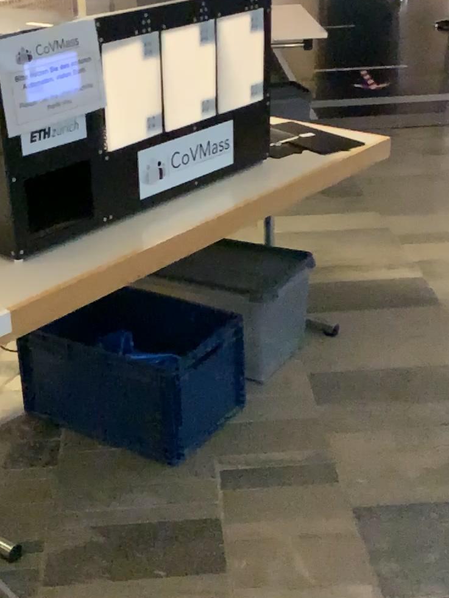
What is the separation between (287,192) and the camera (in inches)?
108

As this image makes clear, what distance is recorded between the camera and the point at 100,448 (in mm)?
2872

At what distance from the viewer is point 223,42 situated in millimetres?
2657

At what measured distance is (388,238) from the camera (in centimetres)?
433

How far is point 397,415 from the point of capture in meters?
2.97

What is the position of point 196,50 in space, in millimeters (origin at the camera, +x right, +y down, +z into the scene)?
(-75, -665, 2574)

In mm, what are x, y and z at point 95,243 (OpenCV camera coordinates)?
(-310, -136, 2327)

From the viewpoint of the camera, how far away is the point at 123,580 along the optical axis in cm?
234

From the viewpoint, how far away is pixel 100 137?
2368 millimetres

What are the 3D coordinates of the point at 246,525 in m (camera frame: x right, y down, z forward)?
(0.06, 0.58, 2.52)

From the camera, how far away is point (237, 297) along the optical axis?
10.2 feet

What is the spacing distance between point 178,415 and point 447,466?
2.50 ft

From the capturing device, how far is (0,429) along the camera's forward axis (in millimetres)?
2977

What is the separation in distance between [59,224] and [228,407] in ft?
2.99
